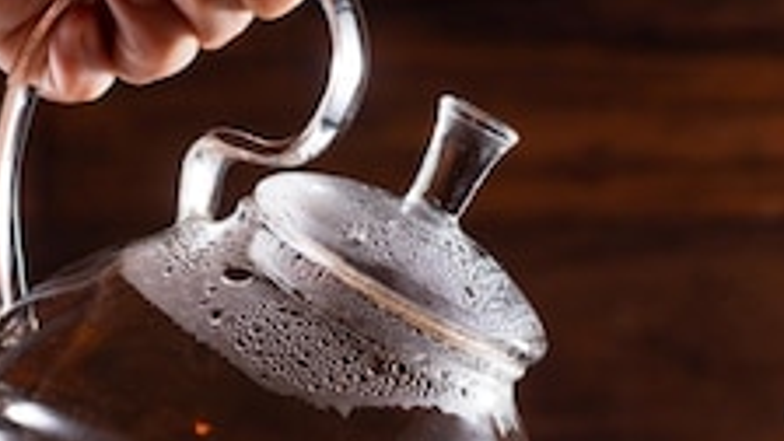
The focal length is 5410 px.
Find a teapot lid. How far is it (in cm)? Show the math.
Position in the image: (414, 243)
Endpoints: (271, 176), (544, 330)
Size in pixels = sqrt((544 - 271)^2 + (330 - 176)^2) = 313 px
Physical size: about 7.3 cm
Depth = focal length * physical size / size in pixels = 5410 * 7.3 / 313 = 126.2 cm
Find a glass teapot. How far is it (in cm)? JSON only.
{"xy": [306, 432], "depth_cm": 122.7}
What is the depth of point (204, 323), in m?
1.244
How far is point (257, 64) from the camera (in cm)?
181.2
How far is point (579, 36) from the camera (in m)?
1.817
